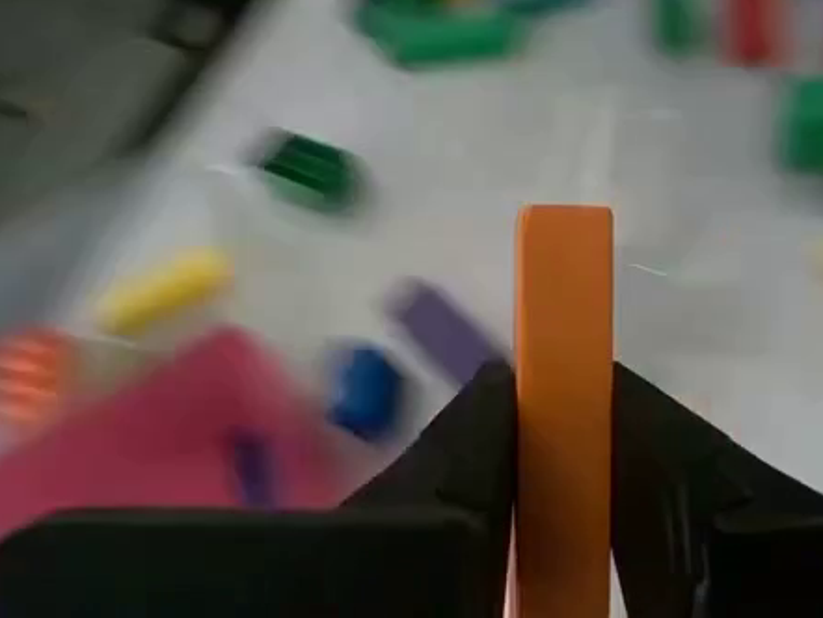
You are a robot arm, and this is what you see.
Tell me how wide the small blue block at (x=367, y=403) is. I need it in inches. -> 1.0in.
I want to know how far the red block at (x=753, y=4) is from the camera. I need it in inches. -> 12.8in.
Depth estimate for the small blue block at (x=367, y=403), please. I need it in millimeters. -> 236mm.
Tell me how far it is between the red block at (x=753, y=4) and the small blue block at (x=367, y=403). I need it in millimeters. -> 291mm.
